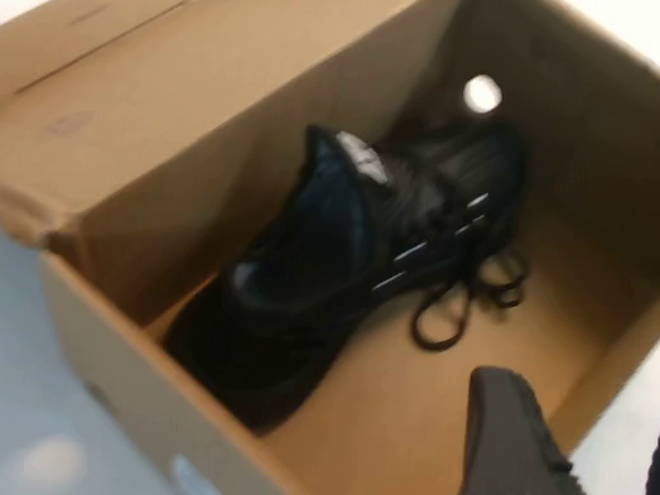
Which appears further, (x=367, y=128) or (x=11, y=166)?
(x=367, y=128)

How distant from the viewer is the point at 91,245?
0.346 metres

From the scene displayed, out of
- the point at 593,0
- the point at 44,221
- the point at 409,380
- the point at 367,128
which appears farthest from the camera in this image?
the point at 593,0

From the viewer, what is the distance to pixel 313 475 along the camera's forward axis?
405 millimetres

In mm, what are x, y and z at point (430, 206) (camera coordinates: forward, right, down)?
(433, 57, -23)

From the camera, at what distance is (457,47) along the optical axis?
1.711 ft

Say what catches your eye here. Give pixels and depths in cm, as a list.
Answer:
- box (205, 139): 36.5 cm

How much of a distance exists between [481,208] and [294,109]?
0.132m

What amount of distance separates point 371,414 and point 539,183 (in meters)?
0.219

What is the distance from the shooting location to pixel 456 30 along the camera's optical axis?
1.659 feet

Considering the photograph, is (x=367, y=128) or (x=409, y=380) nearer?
(x=409, y=380)

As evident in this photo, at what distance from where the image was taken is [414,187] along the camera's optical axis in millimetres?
430

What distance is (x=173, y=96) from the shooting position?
41.5cm

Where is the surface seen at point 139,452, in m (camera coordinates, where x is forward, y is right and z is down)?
(0.392, -0.097, 0.105)

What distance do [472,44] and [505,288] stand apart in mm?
166

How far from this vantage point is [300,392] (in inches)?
16.21

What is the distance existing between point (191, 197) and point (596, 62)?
251mm

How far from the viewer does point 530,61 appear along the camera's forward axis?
49.0cm
